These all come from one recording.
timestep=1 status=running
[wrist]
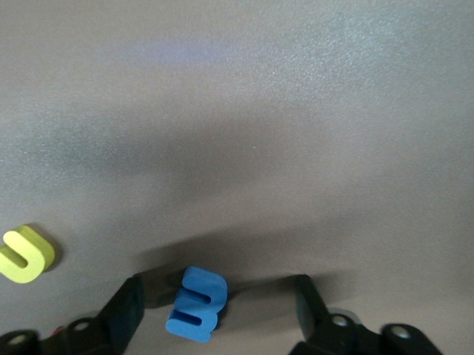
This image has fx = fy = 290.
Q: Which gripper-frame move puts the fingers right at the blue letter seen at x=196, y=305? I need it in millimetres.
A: 10 mm to the left, 1 mm down, 21 mm back
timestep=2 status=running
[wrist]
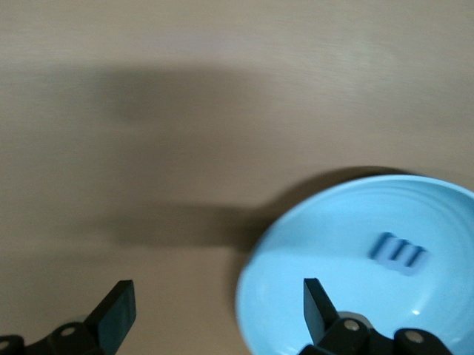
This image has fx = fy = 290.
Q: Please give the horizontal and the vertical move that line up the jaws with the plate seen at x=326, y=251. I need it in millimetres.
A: 76 mm to the right, 1 mm up
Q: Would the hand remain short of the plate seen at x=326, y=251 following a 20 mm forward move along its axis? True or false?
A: true
